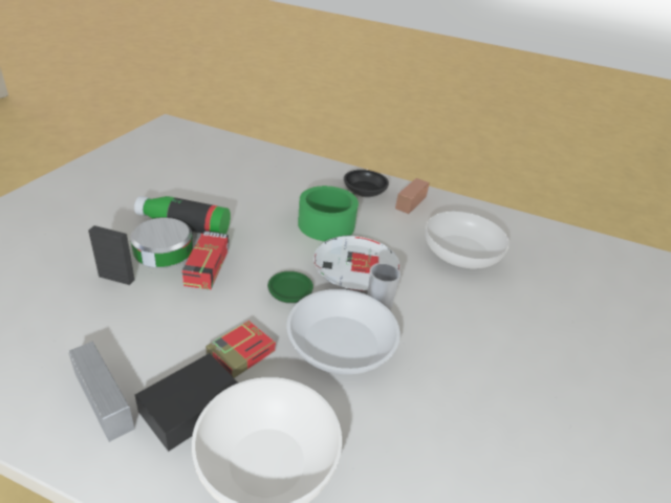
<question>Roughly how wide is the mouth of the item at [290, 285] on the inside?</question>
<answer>5.7 centimetres</answer>
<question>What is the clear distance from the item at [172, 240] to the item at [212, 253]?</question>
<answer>1.1 centimetres</answer>
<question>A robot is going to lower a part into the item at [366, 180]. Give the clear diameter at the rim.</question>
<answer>7.7 centimetres</answer>
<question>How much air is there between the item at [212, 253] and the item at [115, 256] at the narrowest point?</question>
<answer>6.7 centimetres</answer>
